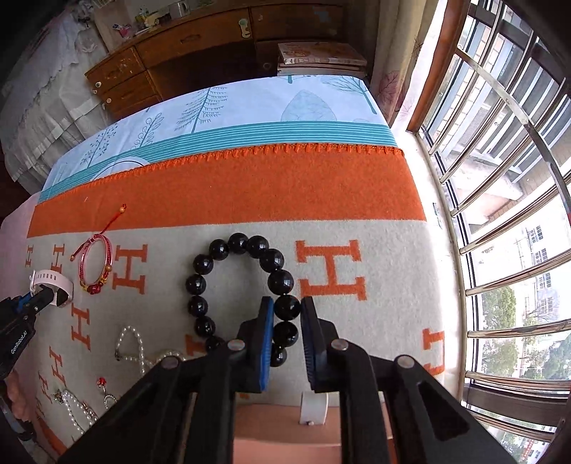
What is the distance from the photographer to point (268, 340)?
0.270ft

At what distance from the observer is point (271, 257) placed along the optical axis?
0.135 meters

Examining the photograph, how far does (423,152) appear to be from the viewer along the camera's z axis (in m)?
0.610

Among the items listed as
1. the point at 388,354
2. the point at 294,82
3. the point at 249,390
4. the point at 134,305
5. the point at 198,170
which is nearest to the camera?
the point at 249,390

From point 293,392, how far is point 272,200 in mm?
143

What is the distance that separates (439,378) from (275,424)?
0.125 metres

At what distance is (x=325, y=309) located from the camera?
0.141 meters

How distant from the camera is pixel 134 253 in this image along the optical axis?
16.3cm

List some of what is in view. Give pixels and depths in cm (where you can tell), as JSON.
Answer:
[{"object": "white holder", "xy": [314, 409], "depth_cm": 9.4}, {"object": "black bead bracelet", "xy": [236, 271]}]

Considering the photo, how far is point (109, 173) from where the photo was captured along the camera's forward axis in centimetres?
20.5

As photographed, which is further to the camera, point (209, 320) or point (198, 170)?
point (198, 170)

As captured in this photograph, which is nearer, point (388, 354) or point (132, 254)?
point (388, 354)

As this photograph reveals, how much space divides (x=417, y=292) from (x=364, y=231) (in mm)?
62

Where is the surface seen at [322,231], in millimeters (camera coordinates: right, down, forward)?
(26, -10, 158)

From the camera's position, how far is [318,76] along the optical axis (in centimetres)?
23.4

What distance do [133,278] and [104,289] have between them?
0.045 metres

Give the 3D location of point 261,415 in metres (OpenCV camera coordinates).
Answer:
(-0.015, 0.107, 0.106)

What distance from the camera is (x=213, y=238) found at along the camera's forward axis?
16.2 cm
